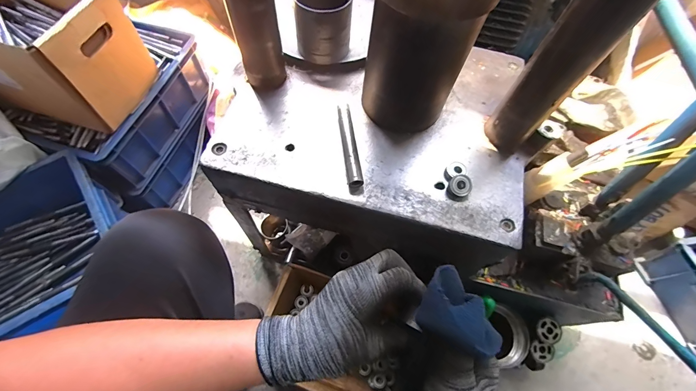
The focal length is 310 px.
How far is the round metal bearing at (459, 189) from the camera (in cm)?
43.4
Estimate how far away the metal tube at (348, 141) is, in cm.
45.4
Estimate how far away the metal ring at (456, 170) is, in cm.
44.7
